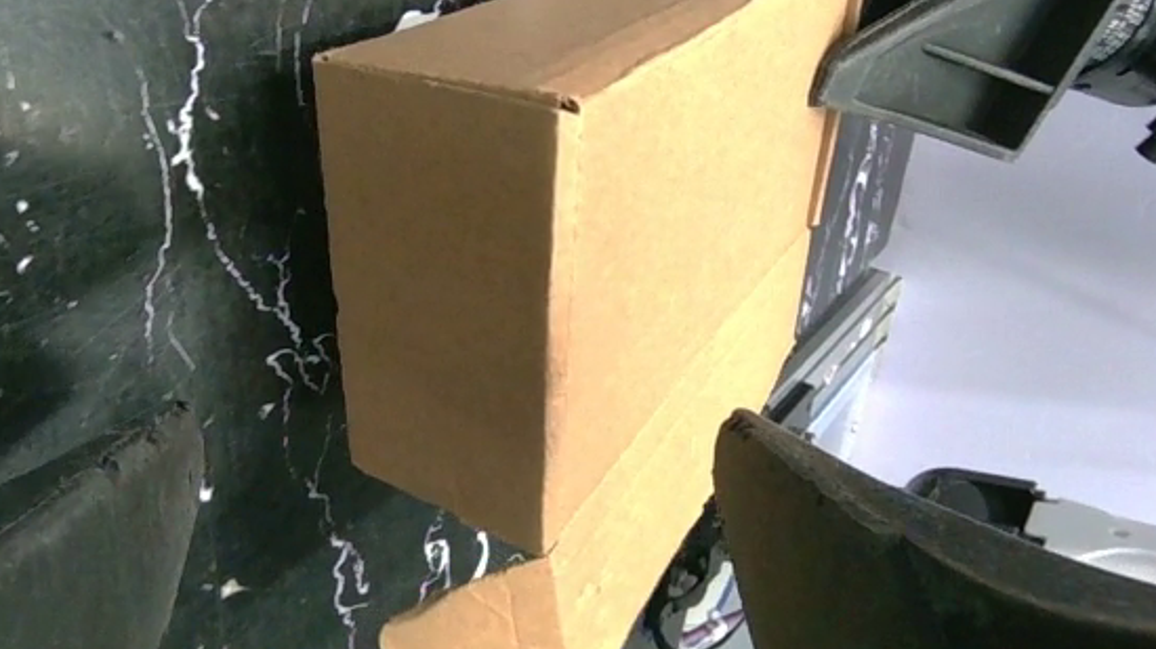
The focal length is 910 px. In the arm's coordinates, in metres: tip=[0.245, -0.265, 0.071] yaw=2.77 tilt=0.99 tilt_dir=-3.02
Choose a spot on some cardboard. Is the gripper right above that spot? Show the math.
Cardboard: at (574, 139)
Spot straight below the gripper: (229, 327)
Gap right in the image ≈ 0.022 m
Gap up in the image ≈ 0.044 m
Image right, in the arm's axes = (cos(yaw), sin(yaw)) = (cos(2.77), sin(2.77)) = (-0.932, 0.363)
Image up, in the arm's axes = (-sin(yaw), cos(yaw)) = (-0.363, -0.932)
Move = gap right × image right + gap up × image up = 0.022 × (-0.932, 0.363) + 0.044 × (-0.363, -0.932) = (-0.036, -0.033) m
Goal = tip + move = (0.245, -0.265) + (-0.036, -0.033) = (0.209, -0.298) m
Distance to move = √((-0.036)² + (-0.033)²) = 0.049 m
Lined up (within 0.02 m)? 0.049 ≥ 0.02, so no
